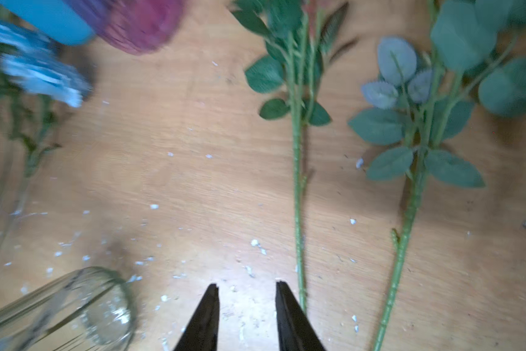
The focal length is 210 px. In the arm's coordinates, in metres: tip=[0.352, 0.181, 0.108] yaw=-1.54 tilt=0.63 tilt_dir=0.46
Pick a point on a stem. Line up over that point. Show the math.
Stem: pixel (421, 175)
Going straight down, the gripper lands at: (274, 247)
Error right in the image ~ 0.109 m
Error up in the image ~ 0.057 m
Image right, in the arm's axes = (cos(yaw), sin(yaw)) = (cos(-1.54), sin(-1.54)) = (0.031, -1.000)
Image up, in the arm's axes = (-sin(yaw), cos(yaw)) = (1.000, 0.031)
Move = error right * image right + error up * image up = 0.109 * (0.031, -1.000) + 0.057 * (1.000, 0.031) = (0.060, -0.107) m
New position = tip + move = (0.352, 0.181) + (0.060, -0.107) = (0.412, 0.074) m
Distance to move = sqrt(0.060**2 + (-0.107)**2) = 0.123 m
Already lined up (within 0.02 m)? 0.123 >= 0.02, so no
